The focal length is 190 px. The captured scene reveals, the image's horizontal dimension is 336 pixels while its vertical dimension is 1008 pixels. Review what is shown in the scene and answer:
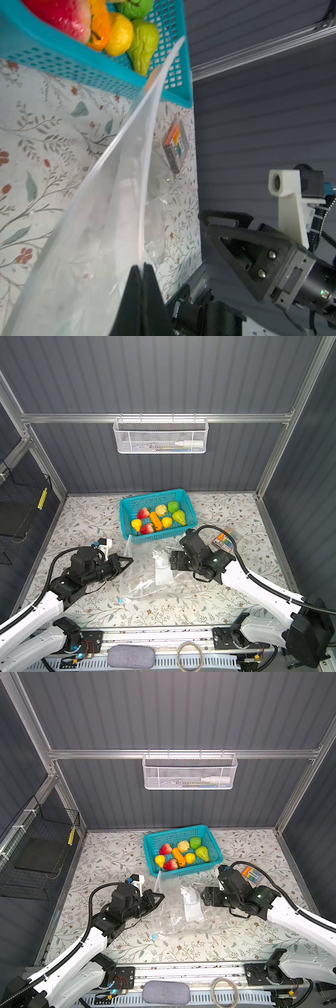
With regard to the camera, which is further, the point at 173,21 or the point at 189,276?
the point at 189,276

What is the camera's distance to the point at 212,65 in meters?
0.81

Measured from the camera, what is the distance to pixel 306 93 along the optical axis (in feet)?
2.26

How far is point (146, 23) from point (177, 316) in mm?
584

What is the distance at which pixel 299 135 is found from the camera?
686 mm

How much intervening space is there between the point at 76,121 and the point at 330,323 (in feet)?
1.26

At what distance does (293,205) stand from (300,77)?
0.64m

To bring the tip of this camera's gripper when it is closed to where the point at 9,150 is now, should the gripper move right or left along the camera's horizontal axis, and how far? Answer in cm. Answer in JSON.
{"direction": "left", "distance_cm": 14.3}

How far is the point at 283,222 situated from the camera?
24.4 cm

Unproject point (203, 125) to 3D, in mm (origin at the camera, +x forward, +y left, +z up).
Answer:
(827, -141, 170)

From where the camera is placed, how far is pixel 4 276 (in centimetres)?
15.6

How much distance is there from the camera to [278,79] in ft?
2.39

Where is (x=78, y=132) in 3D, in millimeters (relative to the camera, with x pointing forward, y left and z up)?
(247, 125, 47)

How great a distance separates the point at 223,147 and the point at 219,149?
0.02 meters

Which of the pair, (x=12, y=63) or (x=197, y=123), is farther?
(x=197, y=123)

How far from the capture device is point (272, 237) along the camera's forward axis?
8.36 inches

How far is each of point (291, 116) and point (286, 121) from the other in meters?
0.02

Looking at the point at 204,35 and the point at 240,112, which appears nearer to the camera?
the point at 204,35

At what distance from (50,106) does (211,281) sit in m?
0.79

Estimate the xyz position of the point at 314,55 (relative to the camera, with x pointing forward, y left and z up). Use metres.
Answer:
(0.693, -0.467, 0.345)

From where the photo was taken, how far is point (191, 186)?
0.68 metres

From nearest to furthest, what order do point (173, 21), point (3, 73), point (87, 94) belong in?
point (3, 73) → point (87, 94) → point (173, 21)

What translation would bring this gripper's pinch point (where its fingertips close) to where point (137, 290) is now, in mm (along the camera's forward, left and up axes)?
(-19, -2, 5)

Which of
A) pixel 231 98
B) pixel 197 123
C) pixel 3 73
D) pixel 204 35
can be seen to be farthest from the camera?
pixel 197 123

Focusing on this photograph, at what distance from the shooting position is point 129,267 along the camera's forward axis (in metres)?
0.12

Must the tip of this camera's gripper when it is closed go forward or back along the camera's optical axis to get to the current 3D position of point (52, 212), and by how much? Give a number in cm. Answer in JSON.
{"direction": "forward", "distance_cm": 11.1}

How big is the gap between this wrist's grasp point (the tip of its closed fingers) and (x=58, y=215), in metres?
0.17
